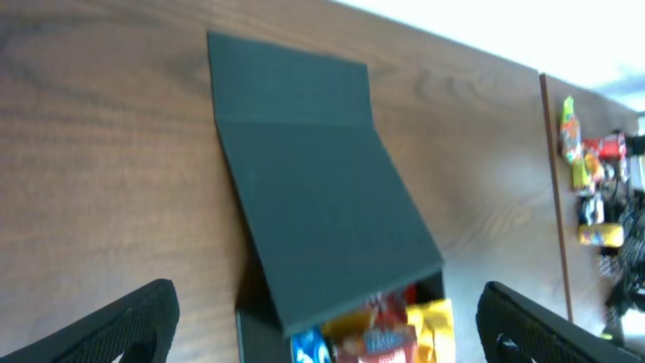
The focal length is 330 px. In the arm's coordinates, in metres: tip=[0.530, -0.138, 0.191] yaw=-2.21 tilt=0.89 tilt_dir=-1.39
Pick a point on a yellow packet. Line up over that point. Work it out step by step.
Yellow packet: at (428, 316)
Spot straight below the gripper: (153, 255)
Gap right in the picture ≈ 0.233 m
Gap up in the picture ≈ -0.062 m
Picture right, in the arm's axes = (cos(yaw), sin(yaw)) = (cos(-2.21), sin(-2.21)) = (-0.597, -0.803)
Picture up, in the arm's axes = (-sin(yaw), cos(yaw)) = (0.803, -0.597)
Move = gap right × picture right + gap up × picture up = 0.233 × (-0.597, -0.803) + (-0.062) × (0.803, -0.597) = (-0.189, -0.150) m
Goal = tip + move = (0.530, -0.138) + (-0.189, -0.150) = (0.341, -0.288) m
Distance to move = √((-0.189)² + (-0.150)²) = 0.241 m
Already lined up (within 0.02 m)? 0.241 ≥ 0.02, so no
